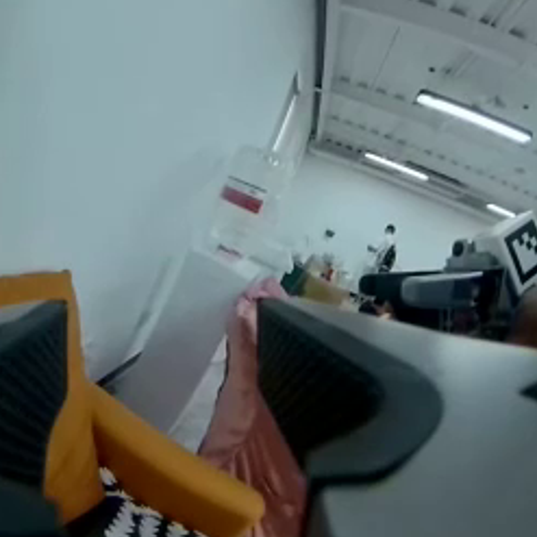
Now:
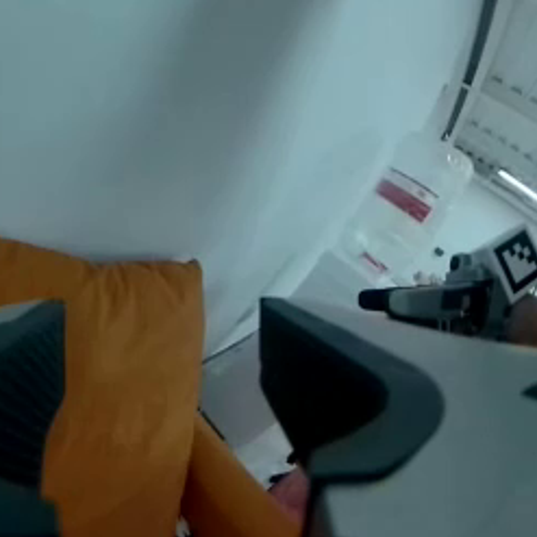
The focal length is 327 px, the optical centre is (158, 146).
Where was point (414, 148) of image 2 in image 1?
[245, 158]
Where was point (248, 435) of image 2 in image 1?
[170, 419]
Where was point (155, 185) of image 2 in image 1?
[22, 220]
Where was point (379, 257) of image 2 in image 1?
[232, 247]
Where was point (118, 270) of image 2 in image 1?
[7, 279]
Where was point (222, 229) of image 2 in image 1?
[86, 245]
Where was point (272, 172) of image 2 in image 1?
[116, 198]
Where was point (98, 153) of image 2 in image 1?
out of view
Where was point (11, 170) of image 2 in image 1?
out of view
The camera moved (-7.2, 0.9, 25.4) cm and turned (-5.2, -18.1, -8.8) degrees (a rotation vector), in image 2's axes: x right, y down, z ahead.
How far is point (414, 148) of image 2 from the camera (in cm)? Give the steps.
Match in image 1: (245, 158)
Lens distortion: too large to triangulate
Depth by eye: about 90.3 cm
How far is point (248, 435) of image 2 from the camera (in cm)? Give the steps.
Match in image 1: (170, 419)
Lens distortion: too large to triangulate
Depth by eye: about 92.8 cm
